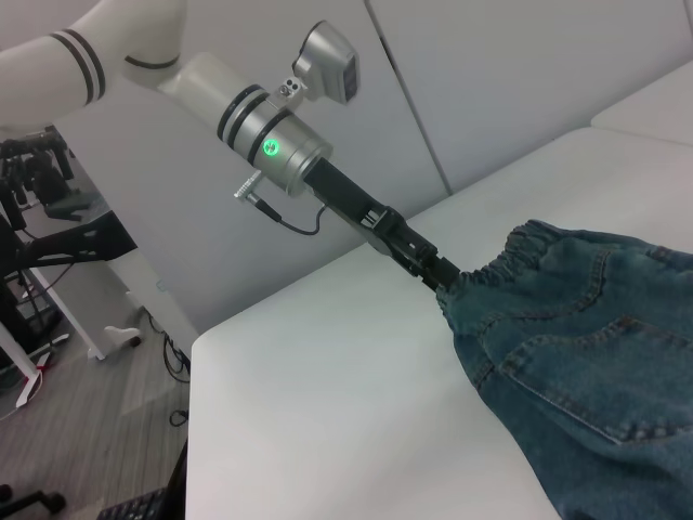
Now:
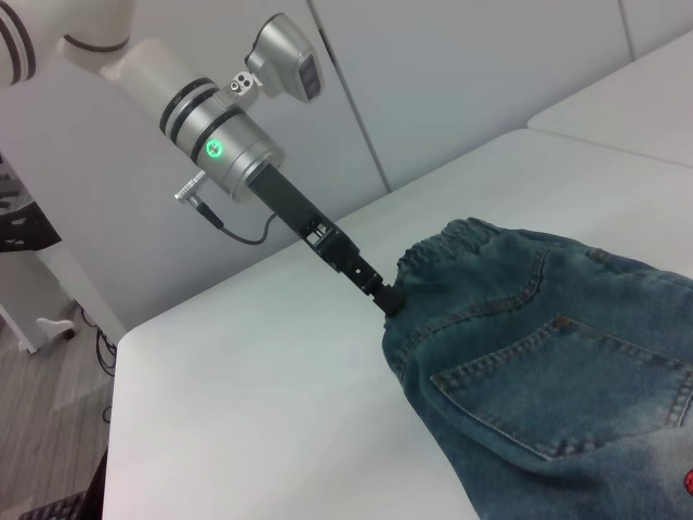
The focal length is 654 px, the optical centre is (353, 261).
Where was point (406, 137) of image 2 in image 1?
[466, 139]
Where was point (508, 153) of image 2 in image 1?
[571, 152]
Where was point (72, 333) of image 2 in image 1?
[138, 340]
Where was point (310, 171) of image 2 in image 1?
[372, 176]
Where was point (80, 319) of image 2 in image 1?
[147, 326]
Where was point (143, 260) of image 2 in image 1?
[213, 265]
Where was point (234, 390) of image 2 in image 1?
[306, 388]
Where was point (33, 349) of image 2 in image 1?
[101, 356]
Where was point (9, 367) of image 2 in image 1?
[79, 374]
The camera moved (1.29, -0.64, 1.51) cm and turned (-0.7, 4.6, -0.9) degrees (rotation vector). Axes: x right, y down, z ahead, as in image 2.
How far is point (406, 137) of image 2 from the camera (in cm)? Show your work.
Same point in image 1: (466, 139)
Lens distortion: small
Corrected for the turn = (466, 139) rotated by (0.7, -4.6, 0.9) degrees = (415, 133)
Parallax in x = 415 − 406 = 9 px, too small to triangulate
Depth by eye ≈ 84.2 cm
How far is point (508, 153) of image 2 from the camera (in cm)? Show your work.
Same point in image 1: (571, 152)
Lens distortion: small
Corrected for the turn = (571, 152) rotated by (0.7, -4.6, 0.9) degrees = (516, 149)
Parallax in x = 516 − 508 = 8 px, too small to triangulate
Depth by eye ≈ 81.4 cm
